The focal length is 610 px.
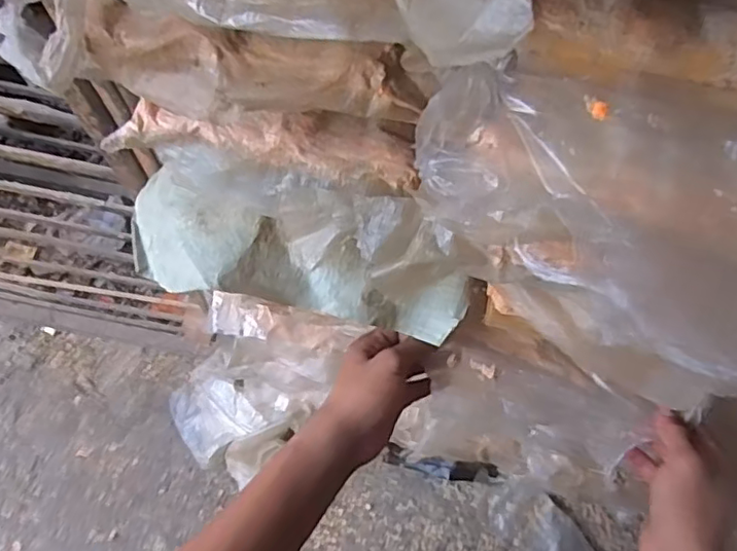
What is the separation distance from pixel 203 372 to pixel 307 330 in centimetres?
65.8

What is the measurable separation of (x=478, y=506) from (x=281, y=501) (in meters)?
1.008

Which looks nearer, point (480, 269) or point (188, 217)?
point (480, 269)

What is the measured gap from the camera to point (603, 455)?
504mm

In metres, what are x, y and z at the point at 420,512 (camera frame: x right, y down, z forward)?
(0.112, 0.511, 1.320)

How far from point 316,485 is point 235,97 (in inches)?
10.45

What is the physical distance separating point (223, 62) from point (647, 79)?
0.203m

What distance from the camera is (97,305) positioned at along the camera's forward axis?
4.737 feet

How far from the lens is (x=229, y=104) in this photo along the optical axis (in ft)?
1.079

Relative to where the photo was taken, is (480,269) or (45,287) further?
(45,287)

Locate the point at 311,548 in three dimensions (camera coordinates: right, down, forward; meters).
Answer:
(-0.121, 0.580, 1.302)

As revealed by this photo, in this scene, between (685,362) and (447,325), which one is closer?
(685,362)

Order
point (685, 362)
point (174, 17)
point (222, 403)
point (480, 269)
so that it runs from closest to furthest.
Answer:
point (685, 362), point (174, 17), point (480, 269), point (222, 403)

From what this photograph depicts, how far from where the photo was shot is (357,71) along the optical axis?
12.45 inches

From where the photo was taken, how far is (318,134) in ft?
1.320

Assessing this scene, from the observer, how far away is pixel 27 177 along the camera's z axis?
1500 millimetres

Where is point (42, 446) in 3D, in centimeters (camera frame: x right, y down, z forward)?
(-72.3, 38.0, 136.1)

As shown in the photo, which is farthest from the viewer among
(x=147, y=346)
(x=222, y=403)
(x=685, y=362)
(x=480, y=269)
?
(x=147, y=346)

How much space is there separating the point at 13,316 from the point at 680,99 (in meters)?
1.531

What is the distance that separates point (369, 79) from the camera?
31.8 centimetres

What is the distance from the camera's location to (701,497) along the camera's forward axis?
42.1cm

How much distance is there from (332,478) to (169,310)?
3.482 feet

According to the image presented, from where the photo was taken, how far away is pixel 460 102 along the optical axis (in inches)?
9.05
